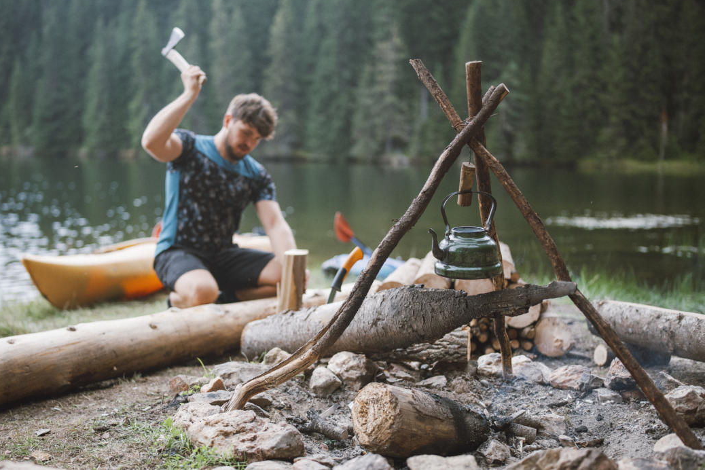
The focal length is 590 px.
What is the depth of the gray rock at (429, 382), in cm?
282.2
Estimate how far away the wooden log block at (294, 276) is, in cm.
362.5
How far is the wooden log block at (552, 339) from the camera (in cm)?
340.8
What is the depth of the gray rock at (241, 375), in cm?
290.4
